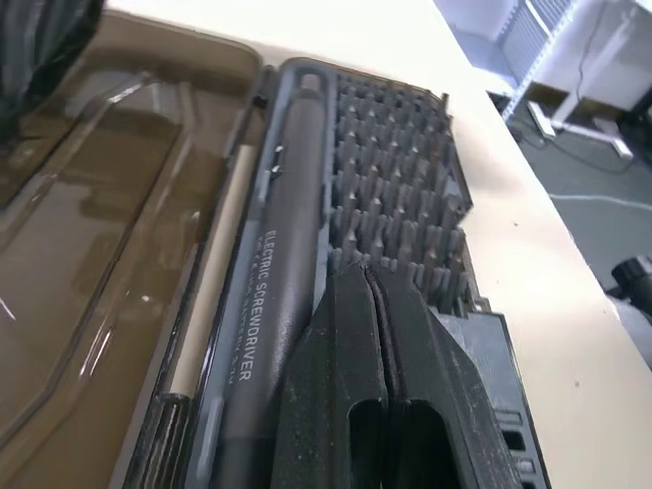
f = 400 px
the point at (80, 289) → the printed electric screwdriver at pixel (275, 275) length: 5.0 cm
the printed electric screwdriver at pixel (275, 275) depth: 10.0 cm
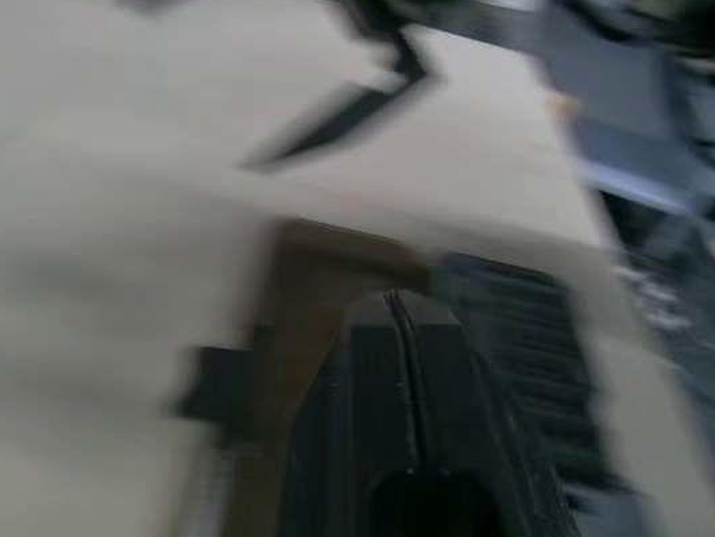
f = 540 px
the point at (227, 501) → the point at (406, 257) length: 16.1 cm
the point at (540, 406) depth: 22.7 cm
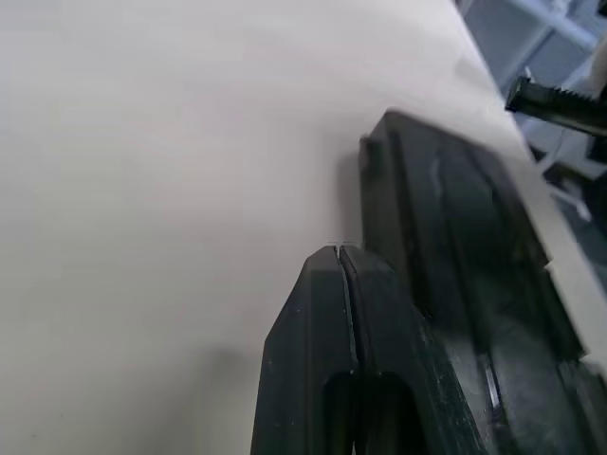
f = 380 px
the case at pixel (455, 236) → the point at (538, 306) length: 4.3 cm
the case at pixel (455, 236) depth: 15.2 cm
